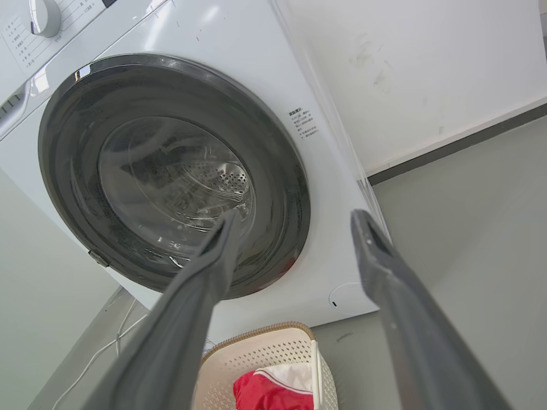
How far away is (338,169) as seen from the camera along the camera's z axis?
1.486ft

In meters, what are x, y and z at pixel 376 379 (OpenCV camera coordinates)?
(0.206, 0.352, 0.549)

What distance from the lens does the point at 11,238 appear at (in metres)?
1.15

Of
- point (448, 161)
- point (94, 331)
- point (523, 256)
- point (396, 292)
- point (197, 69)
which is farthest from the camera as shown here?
point (94, 331)

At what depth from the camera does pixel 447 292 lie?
1.984 feet

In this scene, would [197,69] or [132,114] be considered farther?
[132,114]

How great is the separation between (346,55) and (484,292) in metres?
0.76

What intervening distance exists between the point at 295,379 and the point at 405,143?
2.717ft

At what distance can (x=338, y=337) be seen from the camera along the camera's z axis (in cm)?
66.8

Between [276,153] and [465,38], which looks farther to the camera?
[465,38]

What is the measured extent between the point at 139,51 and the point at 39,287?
4.008ft

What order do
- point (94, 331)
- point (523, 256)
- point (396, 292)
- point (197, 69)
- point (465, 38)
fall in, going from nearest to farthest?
point (396, 292)
point (197, 69)
point (523, 256)
point (465, 38)
point (94, 331)

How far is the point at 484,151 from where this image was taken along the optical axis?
35.35 inches

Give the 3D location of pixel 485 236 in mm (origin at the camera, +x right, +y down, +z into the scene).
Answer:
(525, 79, 657)

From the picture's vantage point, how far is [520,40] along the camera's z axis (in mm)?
762

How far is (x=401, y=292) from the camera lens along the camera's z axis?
73mm

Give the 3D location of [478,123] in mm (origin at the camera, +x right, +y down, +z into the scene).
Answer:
(700, -279, 903)

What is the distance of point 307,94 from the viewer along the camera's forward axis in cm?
39.8

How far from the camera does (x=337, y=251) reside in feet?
1.80

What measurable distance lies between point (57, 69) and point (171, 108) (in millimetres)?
200

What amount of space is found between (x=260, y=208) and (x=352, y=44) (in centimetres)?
66.4

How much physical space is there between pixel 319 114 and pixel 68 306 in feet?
4.56
